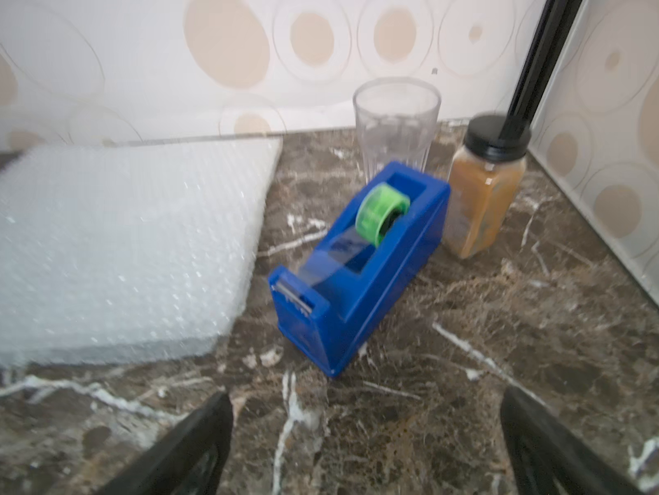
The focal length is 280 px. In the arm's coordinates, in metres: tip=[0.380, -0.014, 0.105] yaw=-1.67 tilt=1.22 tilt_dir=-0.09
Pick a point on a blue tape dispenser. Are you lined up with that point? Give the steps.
Blue tape dispenser: at (390, 253)
Going straight down, the gripper lands at: (370, 455)
Offset right in the image ≈ 0.014 m
Offset up in the image ≈ 0.094 m
Image right, in the arm's axes = (cos(yaw), sin(yaw)) = (cos(-1.67), sin(-1.67)) = (-0.099, -0.995)
Image up, in the arm's axes = (-sin(yaw), cos(yaw)) = (0.995, -0.099)
Move = offset right × image right + offset up × image up = 0.014 × (-0.099, -0.995) + 0.094 × (0.995, -0.099) = (0.092, -0.023) m
Target = tip + move = (0.380, -0.014) + (0.092, -0.023) = (0.472, -0.037) m
Length of the move = √(0.092² + (-0.023)²) = 0.095 m
Lined up (within 0.02 m)? 0.095 ≥ 0.02, so no
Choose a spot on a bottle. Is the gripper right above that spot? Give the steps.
Bottle: at (489, 162)
Going straight down, the gripper lands at: (370, 455)
Offset right in the image ≈ 0.085 m
Offset up in the image ≈ 0.145 m
Image right, in the arm's axes = (cos(yaw), sin(yaw)) = (cos(-1.67), sin(-1.67)) = (-0.099, -0.995)
Image up, in the arm's axes = (-sin(yaw), cos(yaw)) = (0.995, -0.099)
Move = offset right × image right + offset up × image up = 0.085 × (-0.099, -0.995) + 0.145 × (0.995, -0.099) = (0.136, -0.099) m
Target = tip + move = (0.380, -0.014) + (0.136, -0.099) = (0.516, -0.113) m
Length of the move = √(0.136² + (-0.099)²) = 0.168 m
Lined up (within 0.02 m)? 0.168 ≥ 0.02, so no
